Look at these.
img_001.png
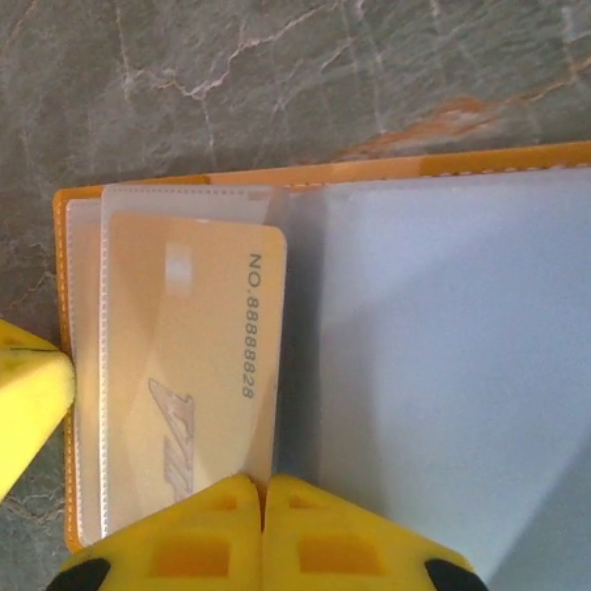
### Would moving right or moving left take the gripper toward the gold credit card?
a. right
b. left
b. left

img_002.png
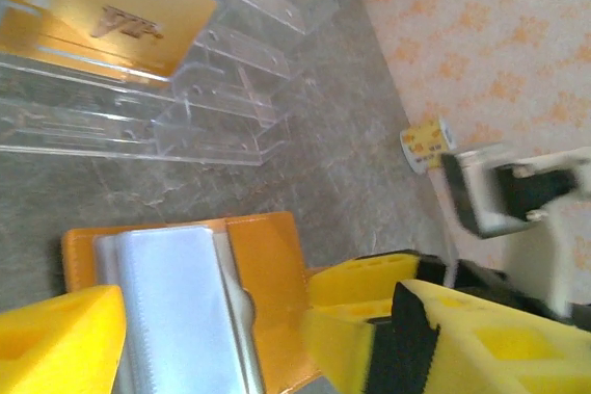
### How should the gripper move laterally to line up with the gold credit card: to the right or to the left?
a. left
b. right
a. left

